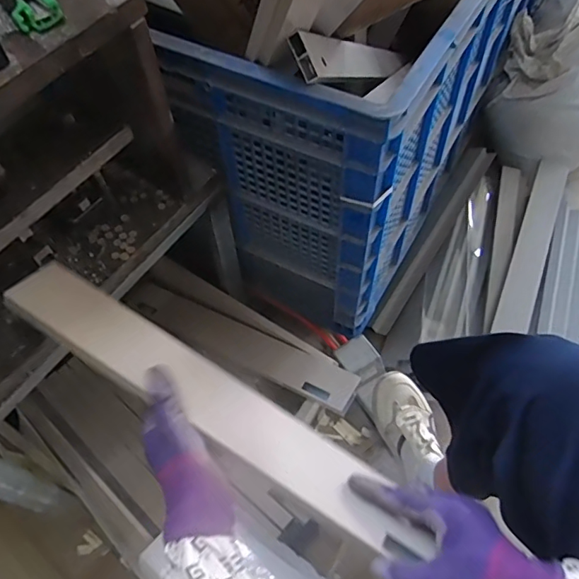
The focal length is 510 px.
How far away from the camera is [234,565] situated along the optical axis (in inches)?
15.76

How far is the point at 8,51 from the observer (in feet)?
1.423

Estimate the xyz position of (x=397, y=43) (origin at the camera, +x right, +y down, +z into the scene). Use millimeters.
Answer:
(210, -477, 986)

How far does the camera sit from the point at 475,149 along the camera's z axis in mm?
1269

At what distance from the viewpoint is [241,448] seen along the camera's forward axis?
48.0 cm

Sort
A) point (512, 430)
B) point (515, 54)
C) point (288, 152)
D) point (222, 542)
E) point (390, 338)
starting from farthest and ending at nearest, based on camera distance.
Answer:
1. point (515, 54)
2. point (390, 338)
3. point (288, 152)
4. point (512, 430)
5. point (222, 542)

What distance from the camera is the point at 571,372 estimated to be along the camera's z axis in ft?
1.556

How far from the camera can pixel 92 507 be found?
2.275 feet

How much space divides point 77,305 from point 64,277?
0.044 metres

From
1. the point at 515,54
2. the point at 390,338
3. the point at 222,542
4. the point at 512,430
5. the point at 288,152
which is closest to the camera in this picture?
the point at 222,542

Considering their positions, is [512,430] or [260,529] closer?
[512,430]

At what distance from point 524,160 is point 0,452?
1254 millimetres

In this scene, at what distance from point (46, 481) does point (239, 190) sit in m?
0.533

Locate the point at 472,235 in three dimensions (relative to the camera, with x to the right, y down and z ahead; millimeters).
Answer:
(409, -122, 1125)

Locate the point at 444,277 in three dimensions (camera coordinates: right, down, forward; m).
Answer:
(0.330, -0.026, 1.075)

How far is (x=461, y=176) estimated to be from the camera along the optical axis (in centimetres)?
122.5

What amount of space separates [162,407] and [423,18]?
0.863 metres

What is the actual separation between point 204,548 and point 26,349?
1.157 ft

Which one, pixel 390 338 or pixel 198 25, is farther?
pixel 390 338

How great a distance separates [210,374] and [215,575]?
0.195 meters

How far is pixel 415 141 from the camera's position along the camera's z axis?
2.575 feet

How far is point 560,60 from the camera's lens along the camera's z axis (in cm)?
121.9

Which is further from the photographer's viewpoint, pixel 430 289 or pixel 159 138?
pixel 430 289
